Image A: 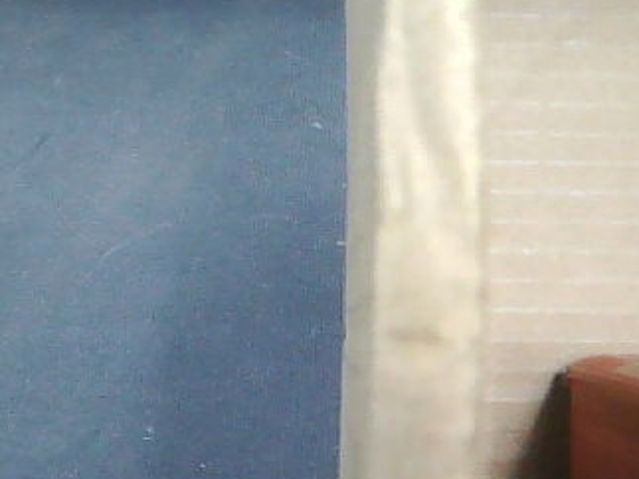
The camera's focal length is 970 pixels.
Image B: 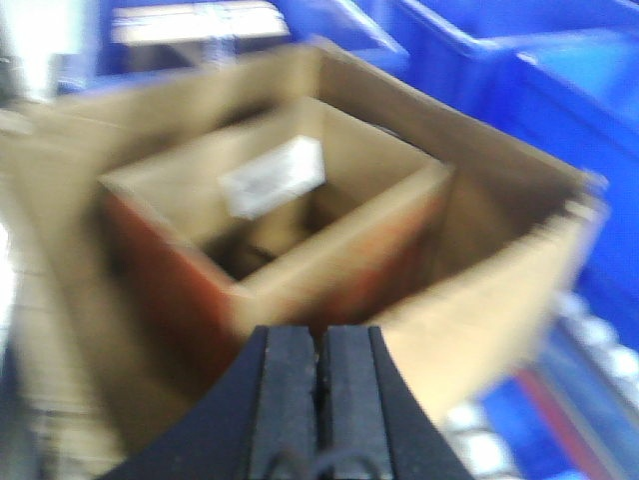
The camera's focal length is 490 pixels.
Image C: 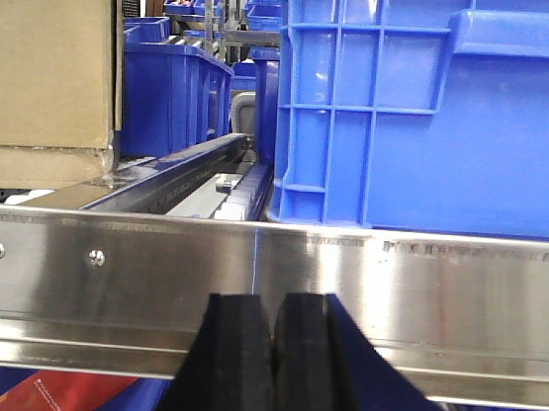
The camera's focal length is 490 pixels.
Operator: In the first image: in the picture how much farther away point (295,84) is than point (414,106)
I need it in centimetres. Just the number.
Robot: 66.8
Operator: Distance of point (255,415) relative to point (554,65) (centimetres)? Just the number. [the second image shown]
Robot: 61.6
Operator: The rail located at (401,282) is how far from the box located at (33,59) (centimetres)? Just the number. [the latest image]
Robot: 34.2
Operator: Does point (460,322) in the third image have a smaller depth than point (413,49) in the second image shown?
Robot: Yes.
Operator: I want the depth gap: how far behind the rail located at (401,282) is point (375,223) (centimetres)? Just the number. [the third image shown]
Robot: 6.4
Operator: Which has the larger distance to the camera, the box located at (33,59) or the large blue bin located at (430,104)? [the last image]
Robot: box
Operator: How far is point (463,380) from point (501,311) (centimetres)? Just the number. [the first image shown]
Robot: 16.6
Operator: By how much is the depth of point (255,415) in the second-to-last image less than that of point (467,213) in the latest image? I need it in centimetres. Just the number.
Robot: 24.8
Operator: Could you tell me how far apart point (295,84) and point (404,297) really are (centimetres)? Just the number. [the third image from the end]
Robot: 68.3
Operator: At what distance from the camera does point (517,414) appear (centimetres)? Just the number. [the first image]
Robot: 24.1
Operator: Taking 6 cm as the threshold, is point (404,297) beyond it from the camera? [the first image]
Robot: Yes.
